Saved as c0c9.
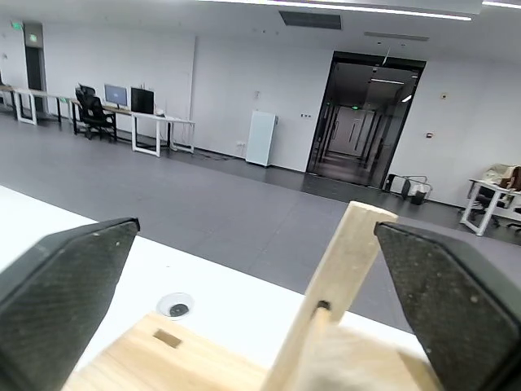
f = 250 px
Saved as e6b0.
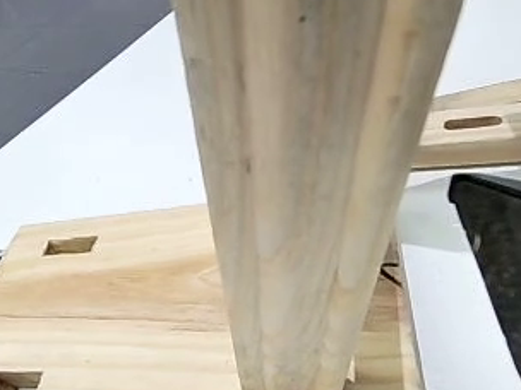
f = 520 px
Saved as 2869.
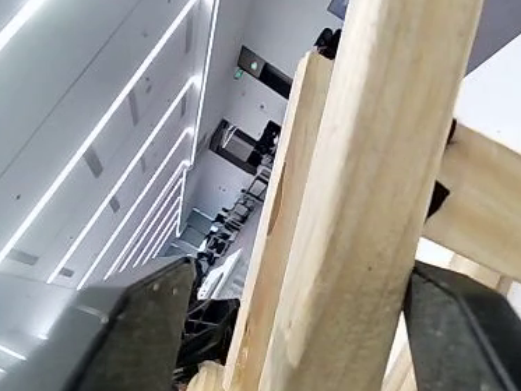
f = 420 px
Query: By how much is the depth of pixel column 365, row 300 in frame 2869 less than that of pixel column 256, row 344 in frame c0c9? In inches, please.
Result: 9.7 inches.
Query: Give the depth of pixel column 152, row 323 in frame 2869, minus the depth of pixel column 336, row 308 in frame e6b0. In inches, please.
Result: -1.7 inches.
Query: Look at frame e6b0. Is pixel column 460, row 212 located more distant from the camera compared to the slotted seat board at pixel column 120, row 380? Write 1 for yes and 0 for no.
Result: 0
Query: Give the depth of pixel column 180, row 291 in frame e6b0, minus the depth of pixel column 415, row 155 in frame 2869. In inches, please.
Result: 5.8 inches.
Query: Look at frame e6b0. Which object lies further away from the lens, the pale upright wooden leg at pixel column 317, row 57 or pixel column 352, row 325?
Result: Pixel column 352, row 325.
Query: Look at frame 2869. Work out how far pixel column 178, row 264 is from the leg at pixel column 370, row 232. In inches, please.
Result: 1.7 inches.
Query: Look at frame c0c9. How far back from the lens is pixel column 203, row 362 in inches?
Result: 10.0 inches.
